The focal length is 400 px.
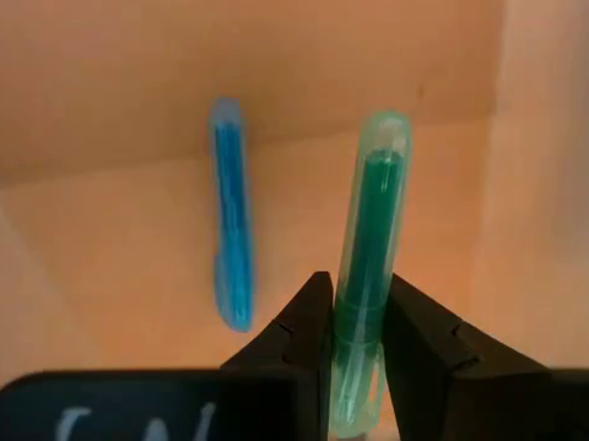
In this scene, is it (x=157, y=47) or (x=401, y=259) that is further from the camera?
(x=401, y=259)

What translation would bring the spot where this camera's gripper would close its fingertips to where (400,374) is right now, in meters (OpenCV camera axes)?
(0.004, 0.012, -0.028)

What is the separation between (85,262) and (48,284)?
1.7cm

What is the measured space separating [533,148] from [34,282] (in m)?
0.197

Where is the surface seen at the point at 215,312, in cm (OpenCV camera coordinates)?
(-3.4, 4.0, 17.2)

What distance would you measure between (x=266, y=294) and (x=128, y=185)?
0.070m

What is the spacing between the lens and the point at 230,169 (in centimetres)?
13.6

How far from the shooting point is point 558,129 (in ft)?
0.487

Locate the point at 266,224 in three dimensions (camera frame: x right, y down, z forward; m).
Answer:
(-0.010, 0.002, 0.152)

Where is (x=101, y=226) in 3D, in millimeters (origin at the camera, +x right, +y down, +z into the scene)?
(-67, 2, 143)

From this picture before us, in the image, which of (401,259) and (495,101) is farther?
(401,259)

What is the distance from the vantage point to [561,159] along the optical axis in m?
0.156

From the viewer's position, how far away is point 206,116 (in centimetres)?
12.8

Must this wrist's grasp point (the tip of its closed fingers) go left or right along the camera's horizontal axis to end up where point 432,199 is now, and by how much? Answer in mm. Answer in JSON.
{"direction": "right", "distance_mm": 38}

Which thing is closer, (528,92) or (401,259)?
(528,92)

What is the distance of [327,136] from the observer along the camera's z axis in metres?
0.137

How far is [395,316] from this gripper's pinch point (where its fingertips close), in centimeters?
2.7

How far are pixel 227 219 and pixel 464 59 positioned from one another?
98mm

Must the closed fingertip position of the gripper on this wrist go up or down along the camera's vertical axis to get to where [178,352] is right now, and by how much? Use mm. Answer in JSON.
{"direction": "down", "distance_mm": 39}

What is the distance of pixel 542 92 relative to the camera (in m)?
0.139

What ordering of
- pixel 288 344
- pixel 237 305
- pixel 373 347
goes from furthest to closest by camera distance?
1. pixel 237 305
2. pixel 373 347
3. pixel 288 344

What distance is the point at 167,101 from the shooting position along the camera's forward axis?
124mm

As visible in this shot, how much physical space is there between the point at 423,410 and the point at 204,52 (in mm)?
108

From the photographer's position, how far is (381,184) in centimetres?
7.8

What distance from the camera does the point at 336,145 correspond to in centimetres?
13.9

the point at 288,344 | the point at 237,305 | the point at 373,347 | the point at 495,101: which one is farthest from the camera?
the point at 237,305

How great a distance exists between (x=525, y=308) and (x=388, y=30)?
166 millimetres
